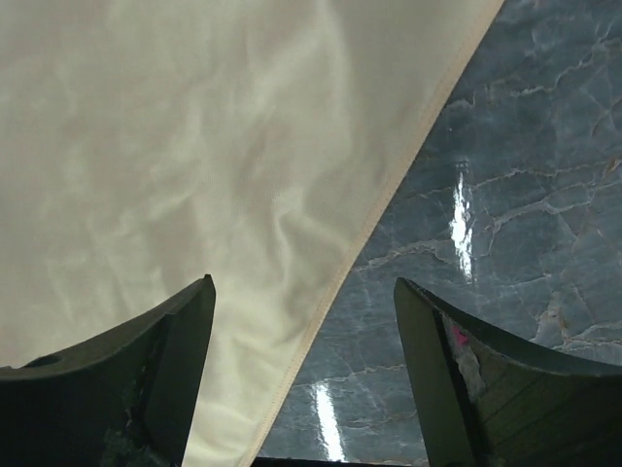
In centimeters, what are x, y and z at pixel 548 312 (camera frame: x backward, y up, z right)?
(-20.2, -4.2, 12.9)

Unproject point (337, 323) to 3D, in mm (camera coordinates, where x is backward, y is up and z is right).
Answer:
(-236, -55, 18)

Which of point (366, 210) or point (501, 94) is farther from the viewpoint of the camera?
point (366, 210)

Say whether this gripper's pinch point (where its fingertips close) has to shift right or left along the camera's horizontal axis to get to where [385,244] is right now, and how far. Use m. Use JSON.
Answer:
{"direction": "right", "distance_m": 0.045}

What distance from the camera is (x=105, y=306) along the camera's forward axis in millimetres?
279

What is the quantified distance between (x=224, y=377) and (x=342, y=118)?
7.68 inches

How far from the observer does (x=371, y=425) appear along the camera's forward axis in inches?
9.97

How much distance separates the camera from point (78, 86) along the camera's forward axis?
229 millimetres

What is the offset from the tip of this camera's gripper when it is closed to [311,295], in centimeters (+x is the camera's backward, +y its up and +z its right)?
(-8.5, -1.7, 0.3)

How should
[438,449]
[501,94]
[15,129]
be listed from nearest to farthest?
[438,449] → [501,94] → [15,129]

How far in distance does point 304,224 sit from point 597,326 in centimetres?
16.6

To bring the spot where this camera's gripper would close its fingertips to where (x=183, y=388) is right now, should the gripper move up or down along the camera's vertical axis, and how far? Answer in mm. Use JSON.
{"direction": "down", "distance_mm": 25}

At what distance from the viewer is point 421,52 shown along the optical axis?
180 millimetres

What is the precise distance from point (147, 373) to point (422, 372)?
0.258 feet

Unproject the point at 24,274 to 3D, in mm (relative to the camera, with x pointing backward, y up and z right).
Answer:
(-289, -31, -219)

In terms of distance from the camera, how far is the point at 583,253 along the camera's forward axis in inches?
7.46

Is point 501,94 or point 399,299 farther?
point 501,94

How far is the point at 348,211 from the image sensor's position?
0.212 meters

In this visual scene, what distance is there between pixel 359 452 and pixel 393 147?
20.8cm

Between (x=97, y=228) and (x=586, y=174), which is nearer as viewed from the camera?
(x=586, y=174)

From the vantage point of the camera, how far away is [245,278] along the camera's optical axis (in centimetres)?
24.2

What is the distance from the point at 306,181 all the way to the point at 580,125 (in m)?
0.134

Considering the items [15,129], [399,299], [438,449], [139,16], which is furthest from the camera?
[15,129]

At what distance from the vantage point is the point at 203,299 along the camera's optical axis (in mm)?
134

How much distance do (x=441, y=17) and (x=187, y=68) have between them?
134 mm

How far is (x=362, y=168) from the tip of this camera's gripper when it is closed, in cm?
8.4

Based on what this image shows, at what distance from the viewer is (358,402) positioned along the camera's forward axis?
0.250 meters
